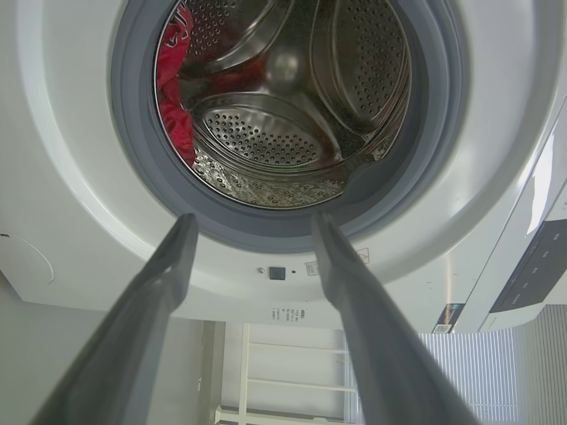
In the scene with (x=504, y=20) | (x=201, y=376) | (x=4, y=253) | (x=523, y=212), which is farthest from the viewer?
(x=201, y=376)

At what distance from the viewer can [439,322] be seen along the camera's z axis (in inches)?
16.75

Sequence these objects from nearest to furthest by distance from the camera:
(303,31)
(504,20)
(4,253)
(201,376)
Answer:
(504,20) < (4,253) < (303,31) < (201,376)

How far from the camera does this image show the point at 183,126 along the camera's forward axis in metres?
0.462

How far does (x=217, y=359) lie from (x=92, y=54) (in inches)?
68.40

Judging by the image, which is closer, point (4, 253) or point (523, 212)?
point (523, 212)

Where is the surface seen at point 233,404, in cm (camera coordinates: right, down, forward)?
(-31.5, 119.4, 180.1)

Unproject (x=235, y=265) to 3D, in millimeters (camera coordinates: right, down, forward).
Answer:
(-68, 74, 406)

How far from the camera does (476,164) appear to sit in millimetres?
304

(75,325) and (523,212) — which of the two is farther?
(75,325)

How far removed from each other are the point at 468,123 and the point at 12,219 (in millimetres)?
553

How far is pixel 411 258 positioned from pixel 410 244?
0.062 feet

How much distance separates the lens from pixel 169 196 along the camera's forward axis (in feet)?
1.134

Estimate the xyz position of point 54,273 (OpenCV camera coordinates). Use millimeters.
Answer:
(-350, 93, 414)

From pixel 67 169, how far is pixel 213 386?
165.4cm

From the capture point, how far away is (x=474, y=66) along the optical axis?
0.256 m

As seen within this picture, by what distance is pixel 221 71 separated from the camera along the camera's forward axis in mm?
616

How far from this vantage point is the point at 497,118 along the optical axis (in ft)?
0.911

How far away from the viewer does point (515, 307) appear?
0.415 meters

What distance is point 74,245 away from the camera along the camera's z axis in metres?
0.374

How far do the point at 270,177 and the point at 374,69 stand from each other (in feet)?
1.084

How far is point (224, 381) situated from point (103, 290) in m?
1.698

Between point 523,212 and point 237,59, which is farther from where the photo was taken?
point 237,59
